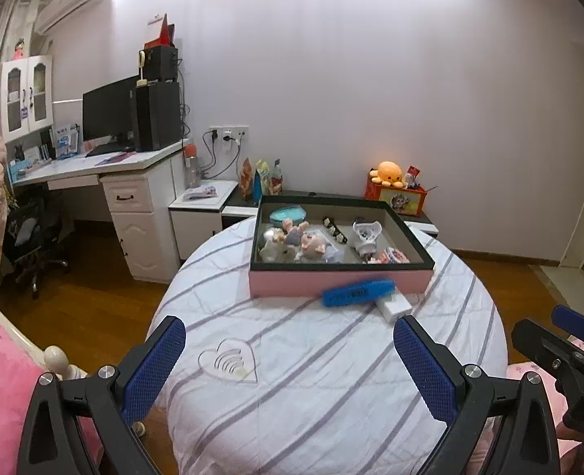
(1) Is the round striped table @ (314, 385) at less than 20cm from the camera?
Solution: No.
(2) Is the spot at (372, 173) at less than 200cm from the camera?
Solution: Yes.
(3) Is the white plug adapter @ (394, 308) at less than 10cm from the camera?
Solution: No.
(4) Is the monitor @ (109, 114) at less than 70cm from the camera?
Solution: No.
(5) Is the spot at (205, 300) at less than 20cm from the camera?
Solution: No.
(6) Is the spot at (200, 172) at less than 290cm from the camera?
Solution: Yes.
